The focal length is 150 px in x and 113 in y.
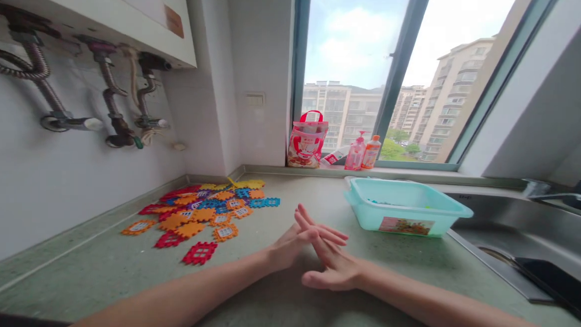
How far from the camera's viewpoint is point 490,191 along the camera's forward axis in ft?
2.329

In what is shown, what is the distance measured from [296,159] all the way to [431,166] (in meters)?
0.765

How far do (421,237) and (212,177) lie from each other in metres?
0.726

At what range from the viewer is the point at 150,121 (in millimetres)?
430

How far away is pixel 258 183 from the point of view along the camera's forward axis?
64.6 cm

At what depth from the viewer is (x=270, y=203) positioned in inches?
21.10

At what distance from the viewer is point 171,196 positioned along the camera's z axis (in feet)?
1.797

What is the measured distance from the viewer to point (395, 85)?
0.654 m

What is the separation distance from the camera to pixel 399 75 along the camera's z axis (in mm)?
633

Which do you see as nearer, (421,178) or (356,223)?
(356,223)

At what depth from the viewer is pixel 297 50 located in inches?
24.36

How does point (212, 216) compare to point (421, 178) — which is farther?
point (421, 178)

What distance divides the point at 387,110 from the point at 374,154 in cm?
27.9

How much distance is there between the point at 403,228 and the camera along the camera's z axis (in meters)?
0.404

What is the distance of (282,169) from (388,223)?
506 mm

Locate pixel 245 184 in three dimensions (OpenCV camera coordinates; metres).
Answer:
(-0.179, 0.108, 0.630)

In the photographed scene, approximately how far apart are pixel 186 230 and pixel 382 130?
0.905 metres

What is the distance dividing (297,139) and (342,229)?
42.1 centimetres

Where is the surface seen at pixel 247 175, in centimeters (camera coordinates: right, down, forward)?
(-20.0, 7.5, 72.8)

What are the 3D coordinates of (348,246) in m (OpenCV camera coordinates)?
(0.133, 0.251, 0.371)
